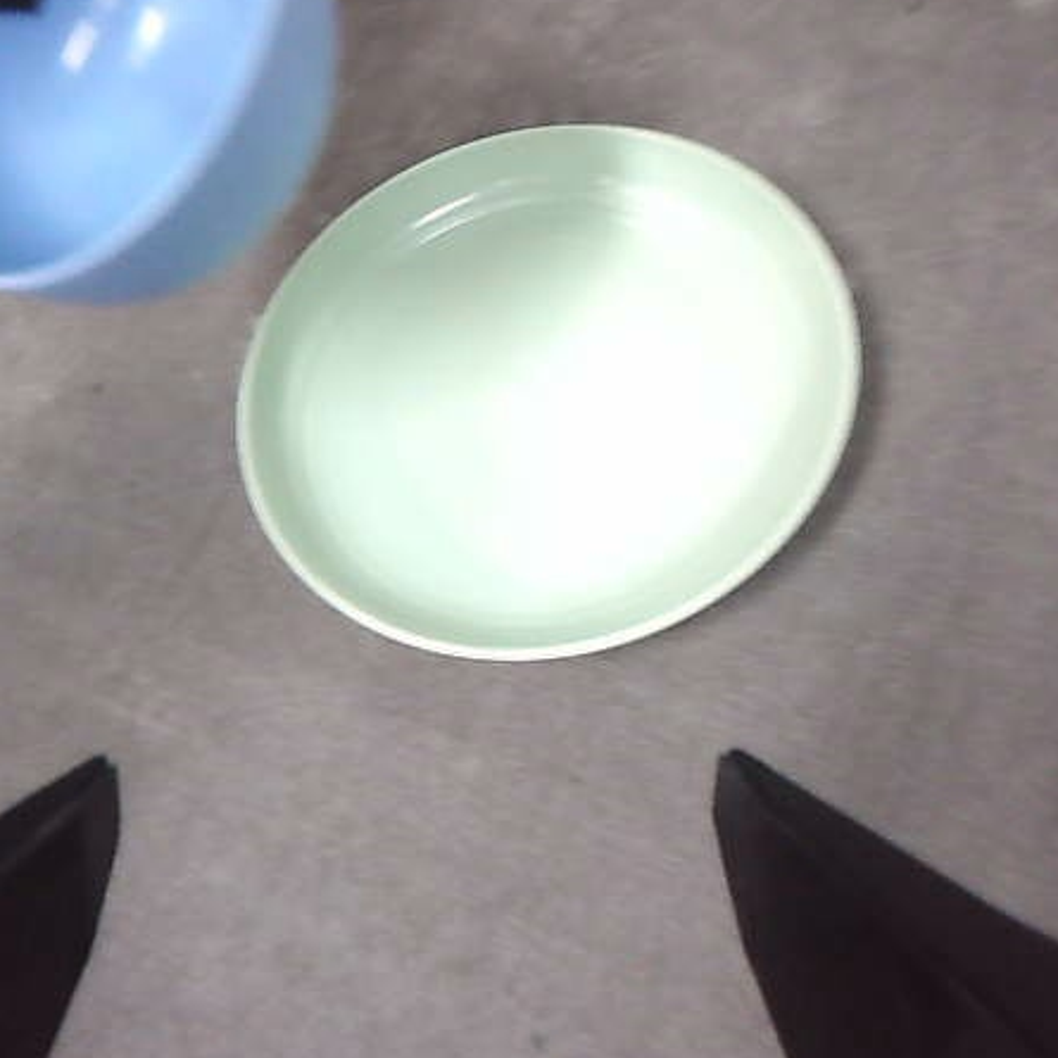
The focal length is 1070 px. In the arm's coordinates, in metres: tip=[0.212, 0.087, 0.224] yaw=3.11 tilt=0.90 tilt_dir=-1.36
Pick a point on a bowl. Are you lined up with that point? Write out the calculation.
Bowl: at (101, 120)
Going straight down, the gripper lands at: (619, 979)
Error right in the image ≈ -0.129 m
Error up in the image ≈ 0.239 m
Image right, in the arm's axes = (cos(yaw), sin(yaw)) = (cos(3.11), sin(3.11)) = (-1.000, 0.032)
Image up, in the arm's axes = (-sin(yaw), cos(yaw)) = (-0.032, -1.000)
Move = error right × image right + error up × image up = -0.129 × (-1.000, 0.032) + 0.239 × (-0.032, -1.000) = (0.121, -0.243) m
Target = tip + move = (0.212, 0.087) + (0.121, -0.243) = (0.333, -0.156) m
Length of the move = √(0.121² + (-0.243)²) = 0.271 m
Lined up (within 0.02 m)? 0.271 ≥ 0.02, so no
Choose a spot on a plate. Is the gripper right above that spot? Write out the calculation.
Plate: at (552, 393)
Going straight down, the gripper lands at: (619, 979)
Error right in the image ≈ -0.006 m
Error up in the image ≈ 0.185 m
Image right, in the arm's axes = (cos(yaw), sin(yaw)) = (cos(3.11), sin(3.11)) = (-1.000, 0.032)
Image up, in the arm's axes = (-sin(yaw), cos(yaw)) = (-0.032, -1.000)
Move = error right × image right + error up × image up = -0.006 × (-1.000, 0.032) + 0.185 × (-0.032, -1.000) = (0.000, -0.185) m
Target = tip + move = (0.212, 0.087) + (0.000, -0.185) = (0.212, -0.098) m
Length of the move = √(0.000² + (-0.185)²) = 0.185 m
Lined up (within 0.02 m)? 0.185 ≥ 0.02, so no
